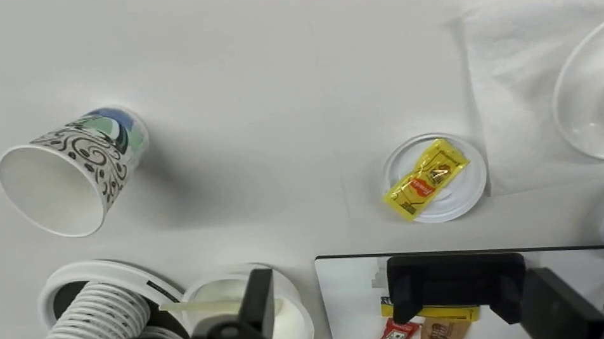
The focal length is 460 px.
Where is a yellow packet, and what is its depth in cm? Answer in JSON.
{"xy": [440, 164], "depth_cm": 42.1}
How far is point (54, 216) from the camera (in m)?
0.403
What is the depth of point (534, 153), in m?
0.406
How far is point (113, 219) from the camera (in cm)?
53.2
